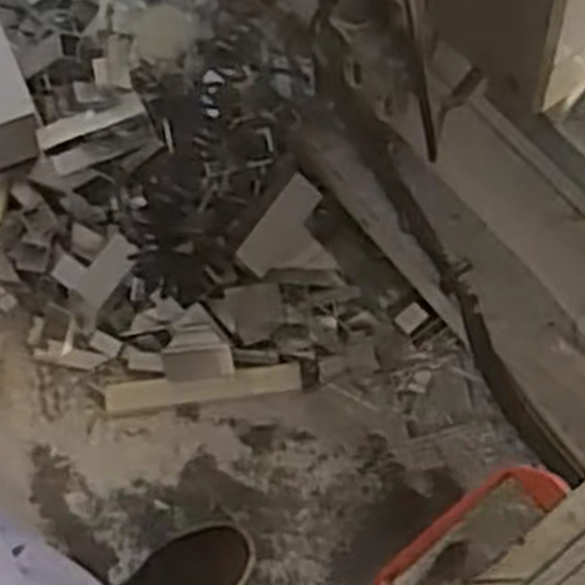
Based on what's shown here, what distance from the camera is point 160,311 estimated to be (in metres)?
1.38

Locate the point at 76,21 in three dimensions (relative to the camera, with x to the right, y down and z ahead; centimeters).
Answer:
(-30.8, -38.7, 142.3)

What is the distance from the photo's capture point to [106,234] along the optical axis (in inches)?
54.78

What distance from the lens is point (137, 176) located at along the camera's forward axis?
1335 mm

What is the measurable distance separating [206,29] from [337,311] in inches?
16.69

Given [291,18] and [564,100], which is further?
[291,18]

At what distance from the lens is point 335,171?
134.7 cm

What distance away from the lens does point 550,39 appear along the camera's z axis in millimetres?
824

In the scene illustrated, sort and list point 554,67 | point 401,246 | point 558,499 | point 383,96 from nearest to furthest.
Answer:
point 558,499 < point 554,67 < point 383,96 < point 401,246

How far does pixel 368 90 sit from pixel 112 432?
0.58 m

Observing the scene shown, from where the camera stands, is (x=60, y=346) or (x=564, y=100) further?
(x=60, y=346)

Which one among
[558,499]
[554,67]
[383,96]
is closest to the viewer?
[558,499]

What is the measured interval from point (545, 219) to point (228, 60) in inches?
19.87

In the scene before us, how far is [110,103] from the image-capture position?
133.5 cm

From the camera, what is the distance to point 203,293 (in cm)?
137.3

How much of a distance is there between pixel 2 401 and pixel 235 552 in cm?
39.1

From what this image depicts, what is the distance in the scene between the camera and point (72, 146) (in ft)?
4.42

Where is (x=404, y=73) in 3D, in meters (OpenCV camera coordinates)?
(0.125, -0.245, 1.102)

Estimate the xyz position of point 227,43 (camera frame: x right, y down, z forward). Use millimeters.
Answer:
(-90, -341, 1360)

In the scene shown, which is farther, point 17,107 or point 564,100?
point 17,107

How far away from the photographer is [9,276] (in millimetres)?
1425

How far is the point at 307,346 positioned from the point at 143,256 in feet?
0.83

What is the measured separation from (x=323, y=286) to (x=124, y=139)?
1.092ft
